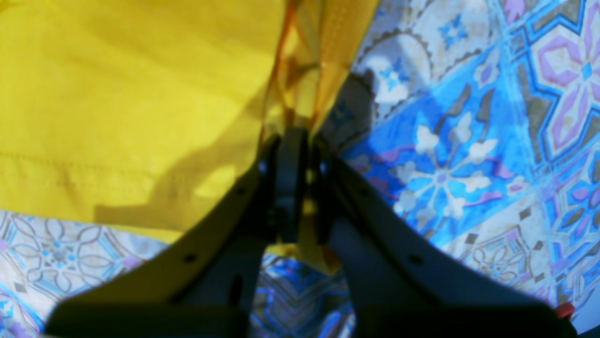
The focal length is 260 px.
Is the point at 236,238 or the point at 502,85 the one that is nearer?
the point at 236,238

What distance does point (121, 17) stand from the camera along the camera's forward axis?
85mm

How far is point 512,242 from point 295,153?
156 mm

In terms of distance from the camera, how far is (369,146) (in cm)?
11.7

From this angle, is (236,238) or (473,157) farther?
(473,157)

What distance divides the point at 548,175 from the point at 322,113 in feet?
0.436

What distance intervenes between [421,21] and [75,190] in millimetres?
157

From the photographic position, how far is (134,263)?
128 millimetres

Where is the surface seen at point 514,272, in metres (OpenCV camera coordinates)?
(0.142, 0.067, 0.168)

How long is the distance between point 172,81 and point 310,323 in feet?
0.515

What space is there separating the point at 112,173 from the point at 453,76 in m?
0.149

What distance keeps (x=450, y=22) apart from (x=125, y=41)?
120mm

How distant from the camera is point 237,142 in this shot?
10.8 centimetres

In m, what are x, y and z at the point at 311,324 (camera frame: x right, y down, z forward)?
(0.008, 0.099, 0.164)

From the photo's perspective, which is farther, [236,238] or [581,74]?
[581,74]

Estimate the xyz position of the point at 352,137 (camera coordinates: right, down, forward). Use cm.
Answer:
(2.4, -1.4, 11.4)

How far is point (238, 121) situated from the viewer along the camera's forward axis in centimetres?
10.5

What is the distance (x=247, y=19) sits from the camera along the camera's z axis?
0.090 meters

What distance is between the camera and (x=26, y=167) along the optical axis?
10.3 centimetres

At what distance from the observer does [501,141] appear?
12.4 centimetres

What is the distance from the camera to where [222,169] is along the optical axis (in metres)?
0.112
